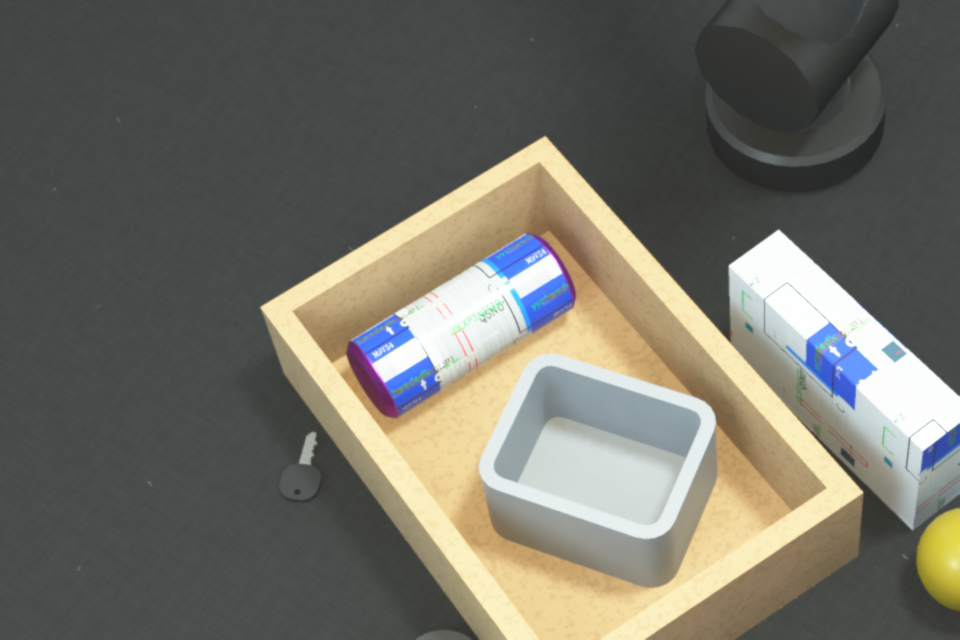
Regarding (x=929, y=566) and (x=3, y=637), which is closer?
(x=929, y=566)

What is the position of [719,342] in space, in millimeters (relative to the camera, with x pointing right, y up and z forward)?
(133, -13, 1225)

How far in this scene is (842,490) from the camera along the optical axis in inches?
45.96

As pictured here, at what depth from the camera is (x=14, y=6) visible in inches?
59.83

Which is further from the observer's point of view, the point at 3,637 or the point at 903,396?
the point at 3,637

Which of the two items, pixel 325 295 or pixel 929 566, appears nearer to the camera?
pixel 929 566

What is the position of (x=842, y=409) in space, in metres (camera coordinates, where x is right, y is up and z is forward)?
(0.200, -0.049, 1.214)

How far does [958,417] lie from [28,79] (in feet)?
2.224

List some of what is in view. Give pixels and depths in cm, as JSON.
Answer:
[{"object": "bin", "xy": [601, 467], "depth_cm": 126.9}, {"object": "box", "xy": [847, 378], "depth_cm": 118.3}]

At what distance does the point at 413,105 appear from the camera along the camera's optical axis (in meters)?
1.435

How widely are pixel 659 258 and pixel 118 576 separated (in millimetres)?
378

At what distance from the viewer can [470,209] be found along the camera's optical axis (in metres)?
1.300

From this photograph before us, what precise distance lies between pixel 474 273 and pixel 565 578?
7.44 inches

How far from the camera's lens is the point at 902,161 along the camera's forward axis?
1.369 meters

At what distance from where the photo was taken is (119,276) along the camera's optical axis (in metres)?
1.387

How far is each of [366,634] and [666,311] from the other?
9.79 inches

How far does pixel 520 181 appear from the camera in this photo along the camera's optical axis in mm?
1309

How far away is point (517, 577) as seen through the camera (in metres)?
1.241
